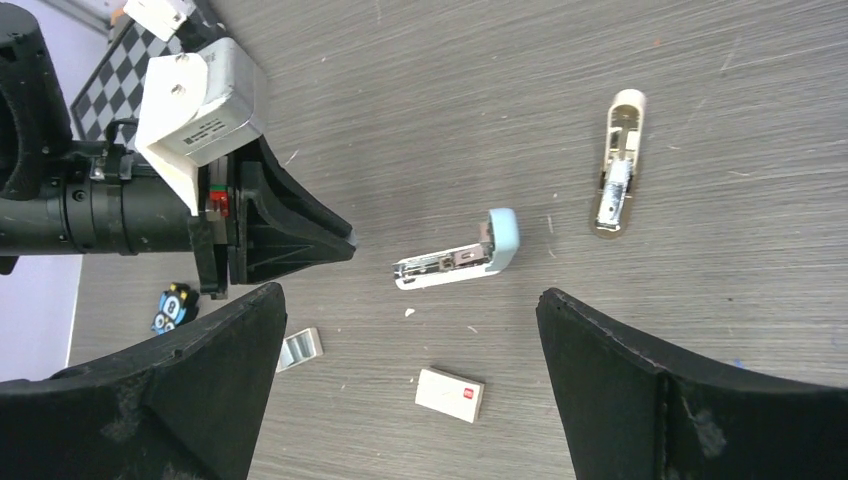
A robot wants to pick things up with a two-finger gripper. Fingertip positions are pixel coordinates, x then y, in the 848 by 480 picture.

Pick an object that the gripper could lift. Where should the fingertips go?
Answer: [[598, 138], [652, 136]]

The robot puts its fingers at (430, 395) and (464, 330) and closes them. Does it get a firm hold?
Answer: No

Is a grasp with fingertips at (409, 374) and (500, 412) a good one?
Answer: Yes

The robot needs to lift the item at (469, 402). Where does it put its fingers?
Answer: [[446, 421], [458, 362]]

